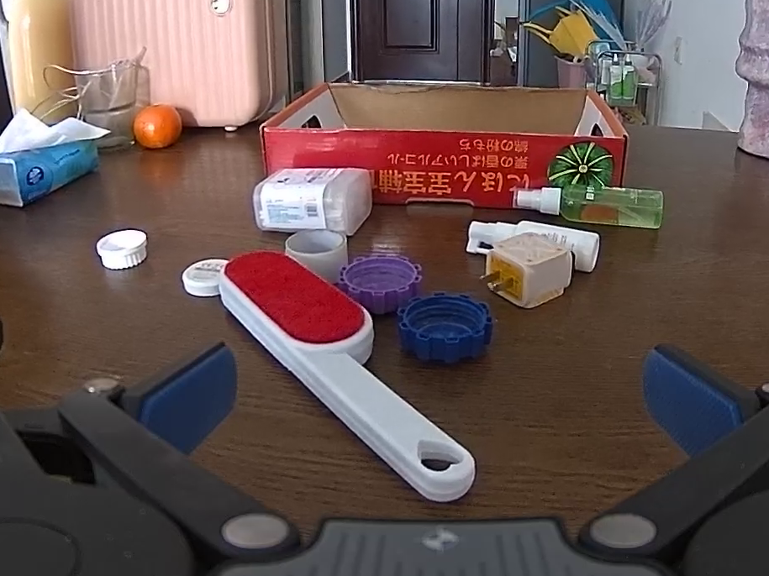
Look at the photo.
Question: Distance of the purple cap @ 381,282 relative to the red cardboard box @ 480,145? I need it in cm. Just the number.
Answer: 18.2

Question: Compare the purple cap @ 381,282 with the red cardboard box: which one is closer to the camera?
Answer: purple cap

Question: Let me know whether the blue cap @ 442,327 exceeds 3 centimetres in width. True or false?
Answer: true

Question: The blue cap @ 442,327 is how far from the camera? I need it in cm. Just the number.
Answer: 35.0

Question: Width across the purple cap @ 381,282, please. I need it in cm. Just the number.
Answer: 5.1

